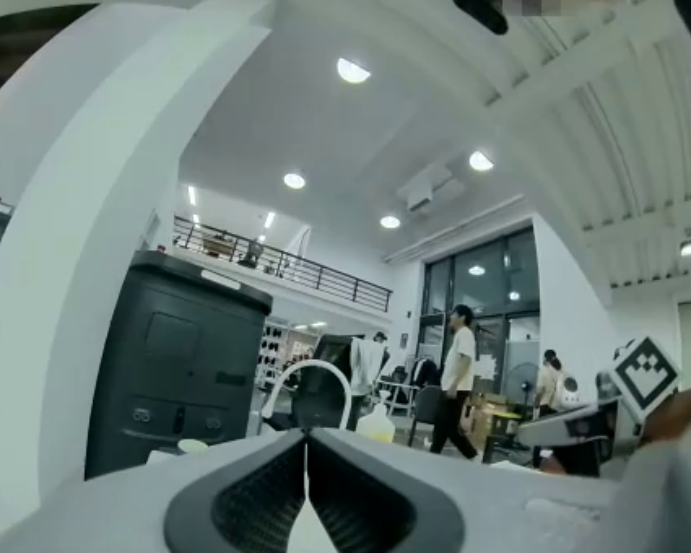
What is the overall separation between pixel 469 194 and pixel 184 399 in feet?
21.06

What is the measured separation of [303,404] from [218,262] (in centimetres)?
503.3

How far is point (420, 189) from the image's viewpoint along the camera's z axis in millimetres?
5672

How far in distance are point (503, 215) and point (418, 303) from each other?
324.3 centimetres

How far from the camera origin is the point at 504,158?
4.50 metres

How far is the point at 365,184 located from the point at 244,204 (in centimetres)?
307.7

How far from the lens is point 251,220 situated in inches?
239.43

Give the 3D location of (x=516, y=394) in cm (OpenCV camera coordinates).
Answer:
(325.4, 207.3, 386.9)

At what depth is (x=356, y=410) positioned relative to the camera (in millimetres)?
1339

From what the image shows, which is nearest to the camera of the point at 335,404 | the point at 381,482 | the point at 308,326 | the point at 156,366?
the point at 381,482

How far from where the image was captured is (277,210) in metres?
6.64

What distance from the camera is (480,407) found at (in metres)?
3.98

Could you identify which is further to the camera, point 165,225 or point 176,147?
point 165,225

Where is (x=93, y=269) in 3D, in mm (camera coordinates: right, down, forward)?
(-492, -32, 339)

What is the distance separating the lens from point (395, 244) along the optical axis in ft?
25.53

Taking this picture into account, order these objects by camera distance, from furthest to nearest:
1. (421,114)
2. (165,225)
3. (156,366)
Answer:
(421,114) > (165,225) > (156,366)

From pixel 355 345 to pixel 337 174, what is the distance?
525.8 cm

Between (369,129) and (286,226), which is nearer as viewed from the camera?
(369,129)

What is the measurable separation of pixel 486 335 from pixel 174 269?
20.132 ft

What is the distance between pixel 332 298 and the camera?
686.5 centimetres

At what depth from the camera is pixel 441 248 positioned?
22.140ft

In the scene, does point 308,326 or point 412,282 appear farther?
point 412,282

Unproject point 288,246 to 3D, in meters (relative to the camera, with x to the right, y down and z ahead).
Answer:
(-1.558, -0.855, 6.670)
